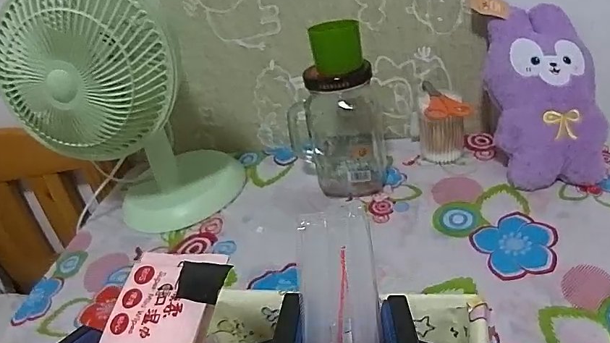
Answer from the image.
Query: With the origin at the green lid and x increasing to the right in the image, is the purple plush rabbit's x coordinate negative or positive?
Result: Positive
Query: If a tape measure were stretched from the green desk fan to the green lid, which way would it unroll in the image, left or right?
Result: Right
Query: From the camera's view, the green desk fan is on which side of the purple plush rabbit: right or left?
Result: Left
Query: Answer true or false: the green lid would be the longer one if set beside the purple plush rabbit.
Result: False
